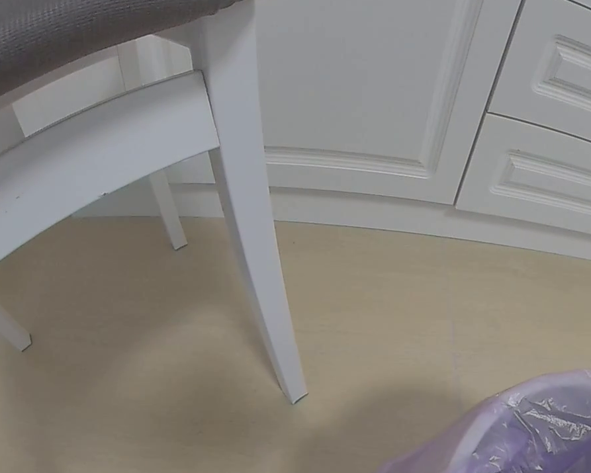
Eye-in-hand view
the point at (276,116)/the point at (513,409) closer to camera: The point at (513,409)
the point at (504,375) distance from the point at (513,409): 29.4 centimeters
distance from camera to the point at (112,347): 52.3 centimeters
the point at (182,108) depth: 17.2 centimeters
